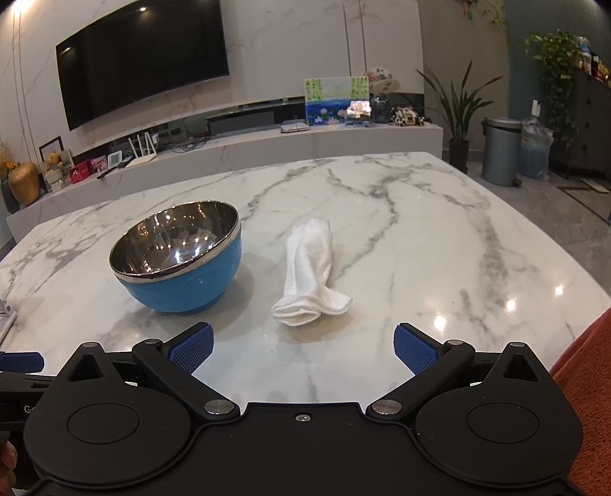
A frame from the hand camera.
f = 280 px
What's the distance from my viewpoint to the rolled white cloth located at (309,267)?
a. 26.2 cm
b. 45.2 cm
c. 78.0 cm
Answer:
a
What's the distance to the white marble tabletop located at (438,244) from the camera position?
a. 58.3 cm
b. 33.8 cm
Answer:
b
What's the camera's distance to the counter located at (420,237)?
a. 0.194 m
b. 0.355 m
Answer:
b
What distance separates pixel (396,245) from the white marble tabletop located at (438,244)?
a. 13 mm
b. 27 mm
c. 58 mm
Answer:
c
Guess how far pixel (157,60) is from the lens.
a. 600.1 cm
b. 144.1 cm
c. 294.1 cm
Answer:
b
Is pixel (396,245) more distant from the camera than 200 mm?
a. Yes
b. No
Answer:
a
